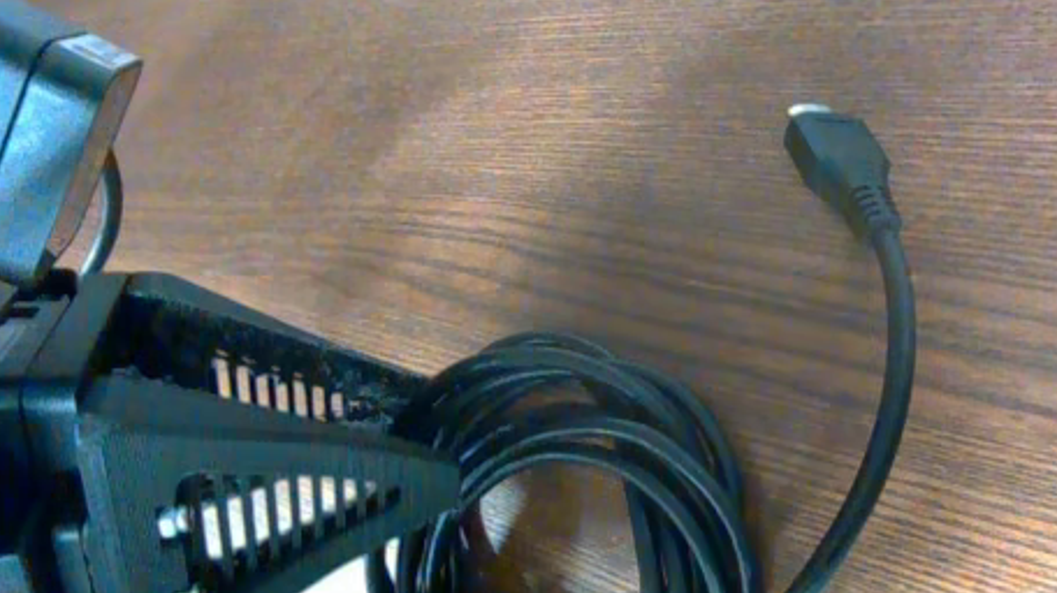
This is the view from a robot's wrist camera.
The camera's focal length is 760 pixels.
* **the plug seen at <837, 154> width, estimated (cm):** 2
